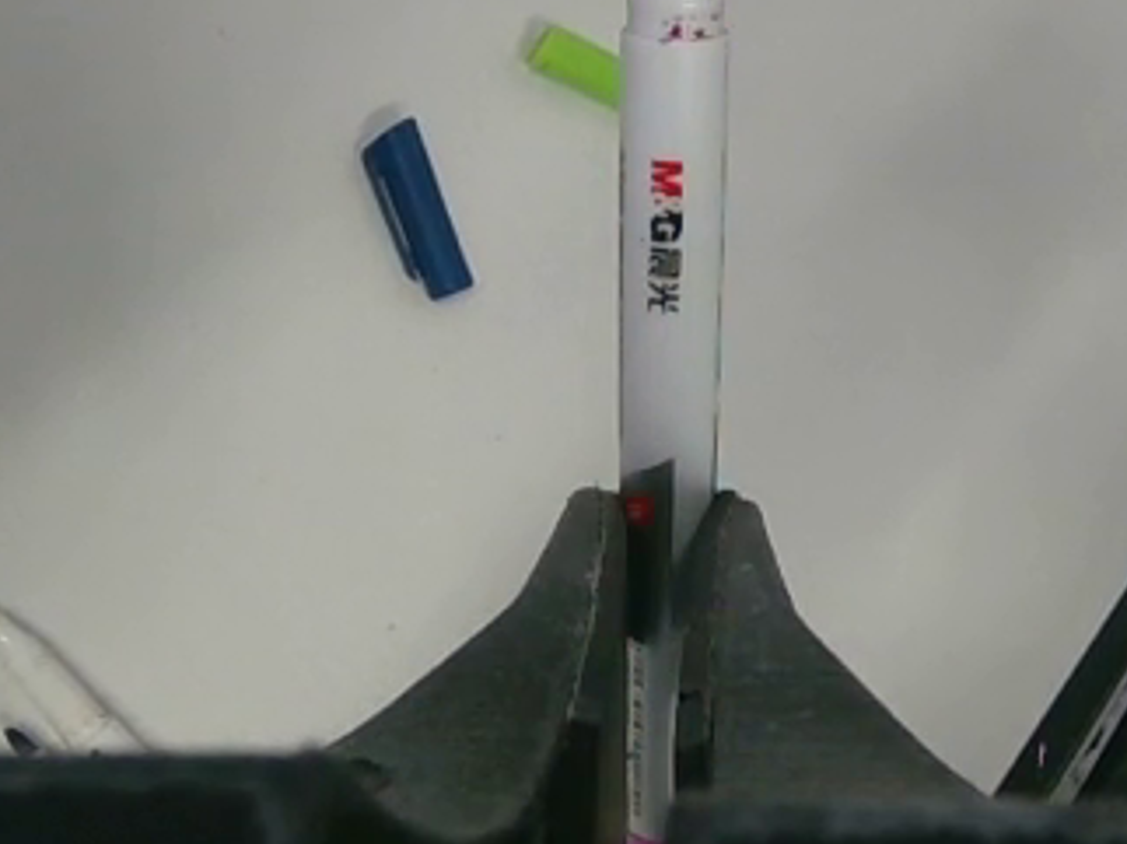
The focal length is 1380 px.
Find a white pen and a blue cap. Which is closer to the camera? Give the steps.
White pen: at (677, 43), depth ≈ 11.6 cm
Blue cap: at (418, 204), depth ≈ 31.5 cm
Comparison: 11.6 < 31.5
Answer: white pen
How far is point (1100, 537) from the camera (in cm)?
45.6
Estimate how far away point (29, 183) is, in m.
0.27
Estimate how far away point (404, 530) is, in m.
0.31
